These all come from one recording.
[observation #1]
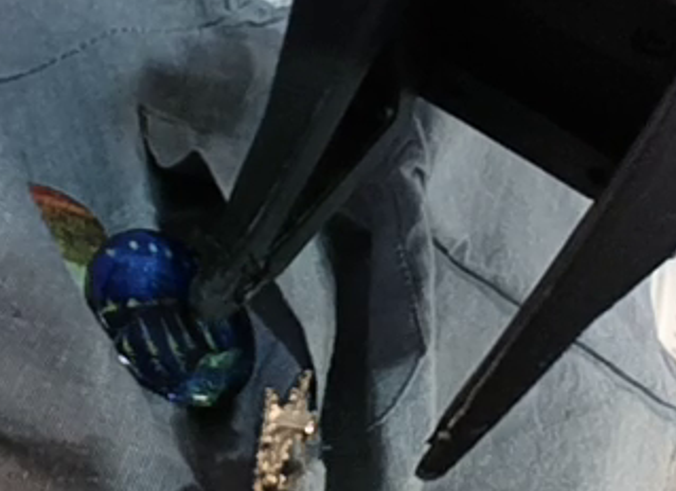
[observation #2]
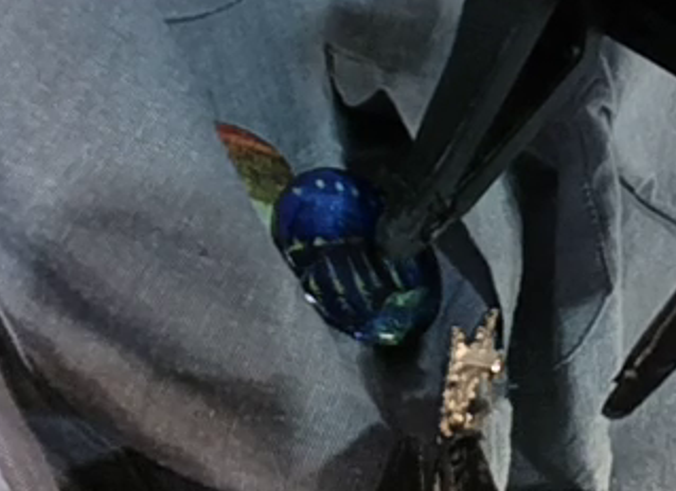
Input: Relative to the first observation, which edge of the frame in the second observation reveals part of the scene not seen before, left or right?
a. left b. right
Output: a.
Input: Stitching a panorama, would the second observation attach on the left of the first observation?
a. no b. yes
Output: b.
